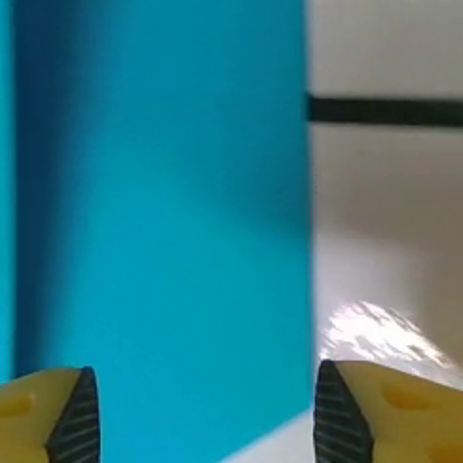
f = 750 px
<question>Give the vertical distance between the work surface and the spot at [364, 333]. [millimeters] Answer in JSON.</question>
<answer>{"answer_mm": 0}</answer>
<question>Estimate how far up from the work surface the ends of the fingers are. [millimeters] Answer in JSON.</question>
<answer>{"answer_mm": 24}</answer>
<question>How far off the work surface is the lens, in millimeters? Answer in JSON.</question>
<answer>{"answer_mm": 84}</answer>
